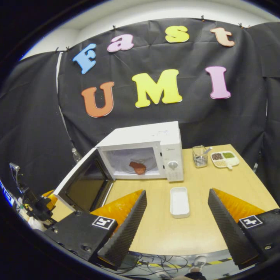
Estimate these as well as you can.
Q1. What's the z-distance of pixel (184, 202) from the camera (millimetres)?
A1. about 423 mm

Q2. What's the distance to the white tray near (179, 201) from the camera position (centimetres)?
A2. about 43.7 cm

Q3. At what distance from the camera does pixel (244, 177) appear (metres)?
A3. about 0.420 m

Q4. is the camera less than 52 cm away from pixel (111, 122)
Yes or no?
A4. no

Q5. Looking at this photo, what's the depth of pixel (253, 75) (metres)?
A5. about 0.535 m

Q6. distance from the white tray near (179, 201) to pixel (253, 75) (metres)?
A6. about 1.156 m

